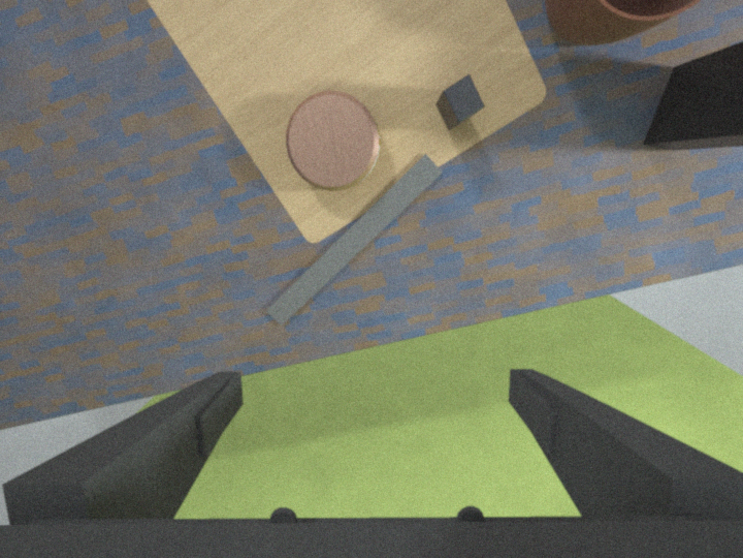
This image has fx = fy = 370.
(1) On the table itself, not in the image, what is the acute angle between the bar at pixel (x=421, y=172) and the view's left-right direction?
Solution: 44°
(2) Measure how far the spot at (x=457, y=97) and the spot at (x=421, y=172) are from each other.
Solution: 8.6 cm
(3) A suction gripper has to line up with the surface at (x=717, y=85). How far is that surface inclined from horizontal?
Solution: 90°
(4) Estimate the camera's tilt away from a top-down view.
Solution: 17°
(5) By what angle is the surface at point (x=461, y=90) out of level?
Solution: 0°
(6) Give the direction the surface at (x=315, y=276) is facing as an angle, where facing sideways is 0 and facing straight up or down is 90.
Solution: 90°
